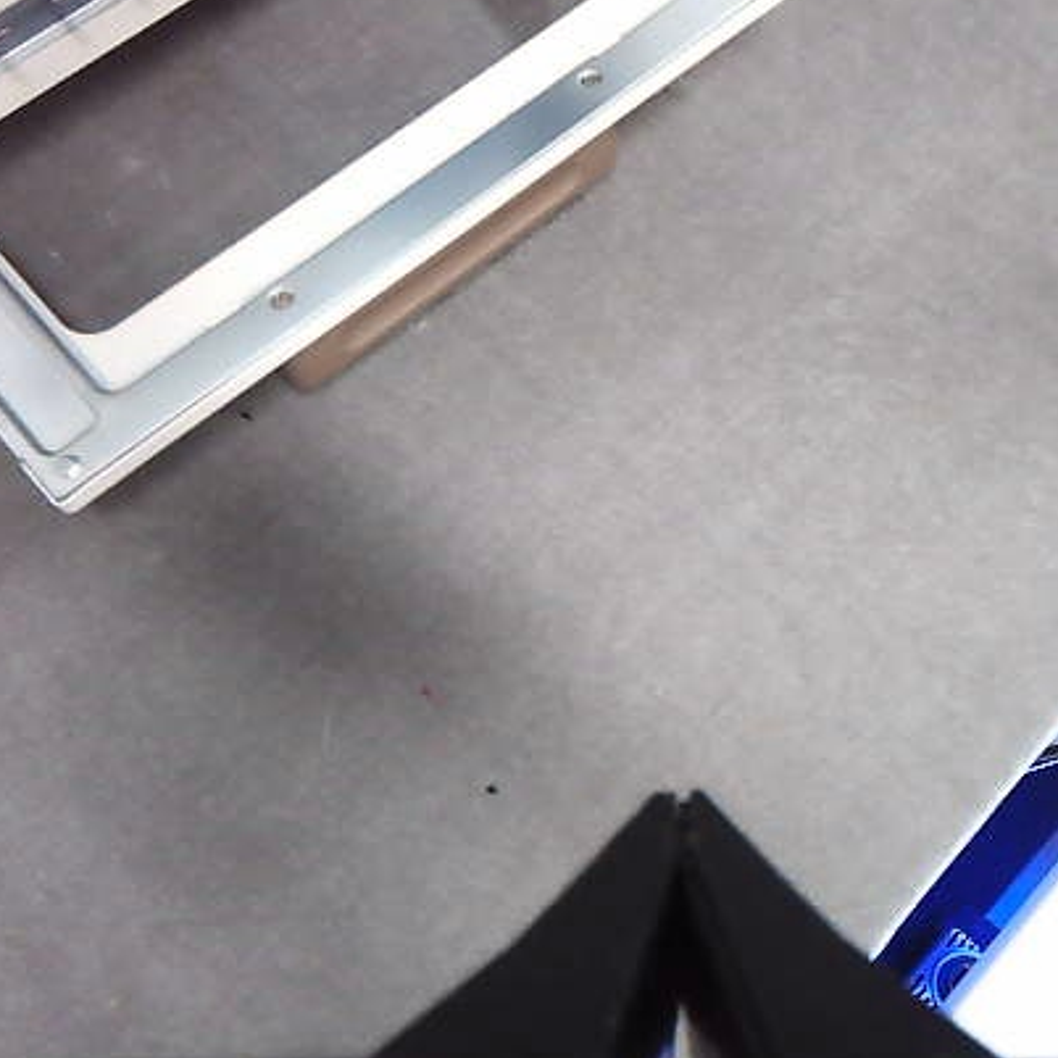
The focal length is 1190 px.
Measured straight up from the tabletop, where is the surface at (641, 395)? about 0.0 cm
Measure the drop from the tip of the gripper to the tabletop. about 22.9 cm
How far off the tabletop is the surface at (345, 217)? about 4.6 cm
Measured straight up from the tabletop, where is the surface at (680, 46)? about 4.6 cm
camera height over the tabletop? about 35.5 cm
